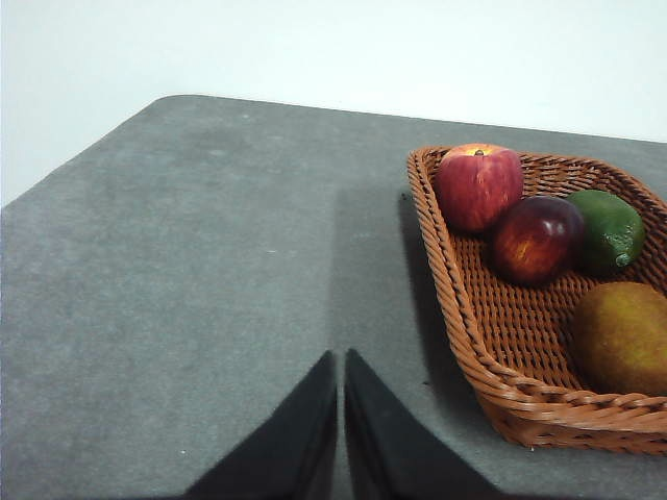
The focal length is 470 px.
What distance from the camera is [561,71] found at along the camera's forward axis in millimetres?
673

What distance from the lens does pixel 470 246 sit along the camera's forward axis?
1.258 feet

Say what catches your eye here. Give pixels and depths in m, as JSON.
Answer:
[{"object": "oval orange-brown fruit", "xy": [622, 335], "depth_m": 0.245}, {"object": "brown wicker basket", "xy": [490, 384], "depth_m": 0.200}]

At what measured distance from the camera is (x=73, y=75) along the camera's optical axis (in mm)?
667

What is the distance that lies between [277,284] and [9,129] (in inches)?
23.91

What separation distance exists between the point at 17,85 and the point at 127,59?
163 millimetres

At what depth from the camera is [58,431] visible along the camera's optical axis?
0.223 metres

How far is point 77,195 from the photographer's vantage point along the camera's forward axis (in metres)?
0.417

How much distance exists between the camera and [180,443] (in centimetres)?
22.4

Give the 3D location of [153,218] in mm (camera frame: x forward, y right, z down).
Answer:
(395, -156, -27)

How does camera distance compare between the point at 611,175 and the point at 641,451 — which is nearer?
the point at 641,451

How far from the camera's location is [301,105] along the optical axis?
70.7 cm

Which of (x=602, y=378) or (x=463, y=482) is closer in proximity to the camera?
(x=463, y=482)

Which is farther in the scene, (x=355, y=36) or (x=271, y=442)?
(x=355, y=36)

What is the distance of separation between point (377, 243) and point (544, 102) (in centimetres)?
45.7

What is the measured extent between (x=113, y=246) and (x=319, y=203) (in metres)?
0.179

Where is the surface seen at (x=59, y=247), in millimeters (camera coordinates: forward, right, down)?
(349, -206, -2)

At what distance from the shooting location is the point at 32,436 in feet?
0.722
